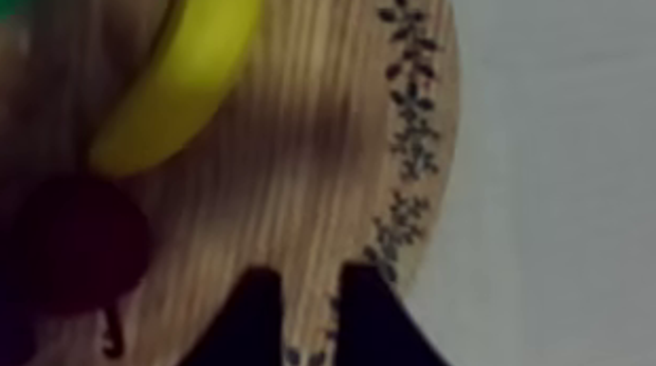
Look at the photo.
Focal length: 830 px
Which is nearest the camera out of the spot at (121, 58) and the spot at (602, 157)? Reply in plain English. Closer: the spot at (121, 58)
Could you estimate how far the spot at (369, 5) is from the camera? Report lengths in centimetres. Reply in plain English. The depth is 31.9 cm.
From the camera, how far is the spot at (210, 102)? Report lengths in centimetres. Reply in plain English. The spot at (210, 102) sits about 27.1 cm away.
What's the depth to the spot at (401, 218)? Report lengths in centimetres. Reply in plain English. Close to 32.8 cm.
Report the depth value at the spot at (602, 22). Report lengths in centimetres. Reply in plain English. Depth: 37.2 cm.
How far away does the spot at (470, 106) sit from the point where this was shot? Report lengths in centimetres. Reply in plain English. It's 34.8 cm away.
